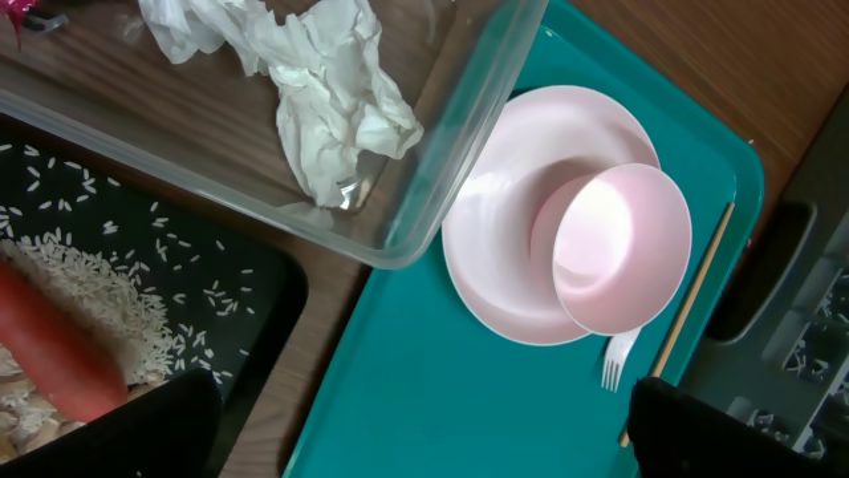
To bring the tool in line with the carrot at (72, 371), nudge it left.
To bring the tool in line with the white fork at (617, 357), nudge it right.
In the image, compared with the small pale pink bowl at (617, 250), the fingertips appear lower.
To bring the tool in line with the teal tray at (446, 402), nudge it right.
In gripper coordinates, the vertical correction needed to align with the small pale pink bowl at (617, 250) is 8.7 cm down.
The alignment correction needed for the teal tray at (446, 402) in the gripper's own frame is 1.6 cm right and 18.3 cm down.
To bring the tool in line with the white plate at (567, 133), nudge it right.
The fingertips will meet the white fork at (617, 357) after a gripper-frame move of 16.3 cm right, 17.8 cm down and 21.3 cm forward.
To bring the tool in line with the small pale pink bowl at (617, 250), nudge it right.
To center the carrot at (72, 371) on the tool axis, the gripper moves 18.7 cm left and 8.9 cm down.
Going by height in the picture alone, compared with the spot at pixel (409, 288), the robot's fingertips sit lower.
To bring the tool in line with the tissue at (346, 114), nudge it left.
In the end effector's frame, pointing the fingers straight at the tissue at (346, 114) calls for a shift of 4.7 cm left and 2.6 cm up.
